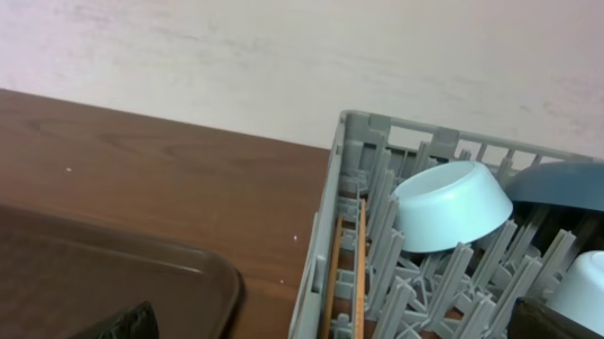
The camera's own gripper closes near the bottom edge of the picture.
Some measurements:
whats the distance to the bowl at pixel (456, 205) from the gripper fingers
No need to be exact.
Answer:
0.25 m
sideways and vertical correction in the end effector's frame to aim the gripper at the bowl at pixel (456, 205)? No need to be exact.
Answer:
0.11 m to the right / 0.06 m down
